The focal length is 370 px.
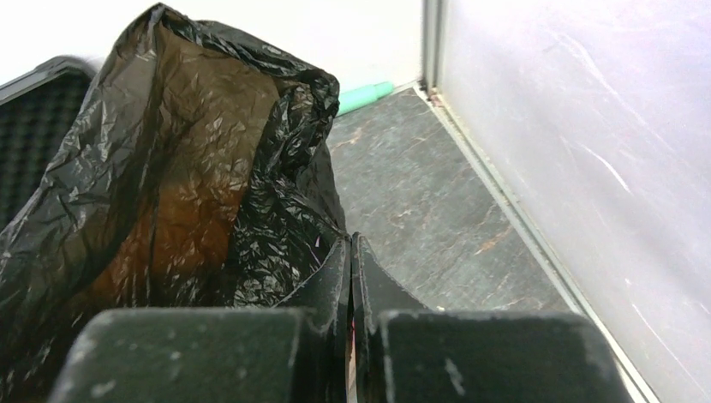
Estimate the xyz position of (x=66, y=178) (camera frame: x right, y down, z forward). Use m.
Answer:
(-0.100, -0.008, 0.127)

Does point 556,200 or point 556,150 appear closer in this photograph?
point 556,150

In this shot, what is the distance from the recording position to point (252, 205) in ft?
0.58

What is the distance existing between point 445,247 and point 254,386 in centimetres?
52.2

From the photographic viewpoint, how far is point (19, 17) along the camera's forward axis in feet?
1.32

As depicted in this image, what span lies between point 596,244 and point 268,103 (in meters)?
0.44

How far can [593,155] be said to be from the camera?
39.0cm

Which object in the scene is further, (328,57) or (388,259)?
(328,57)

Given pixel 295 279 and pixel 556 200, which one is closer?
pixel 295 279

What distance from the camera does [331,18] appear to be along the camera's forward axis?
542 millimetres

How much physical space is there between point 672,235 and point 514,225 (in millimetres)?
207

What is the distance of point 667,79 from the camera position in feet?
0.93

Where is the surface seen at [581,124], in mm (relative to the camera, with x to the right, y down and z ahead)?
(240, -81, 390)

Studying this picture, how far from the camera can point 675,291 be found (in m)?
0.36

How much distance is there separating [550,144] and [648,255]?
16.1 centimetres

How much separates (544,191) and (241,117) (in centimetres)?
46.0

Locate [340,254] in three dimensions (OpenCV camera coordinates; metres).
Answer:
(-0.005, 0.017, 0.120)

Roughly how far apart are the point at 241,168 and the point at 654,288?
0.43m

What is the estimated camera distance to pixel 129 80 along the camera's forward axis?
14.2cm

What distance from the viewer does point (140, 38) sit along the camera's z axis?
5.82 inches

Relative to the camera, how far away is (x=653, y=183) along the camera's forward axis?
0.33m

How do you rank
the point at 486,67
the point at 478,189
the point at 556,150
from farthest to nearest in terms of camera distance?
the point at 478,189
the point at 486,67
the point at 556,150

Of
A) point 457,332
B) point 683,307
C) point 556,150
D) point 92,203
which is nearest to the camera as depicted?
point 457,332
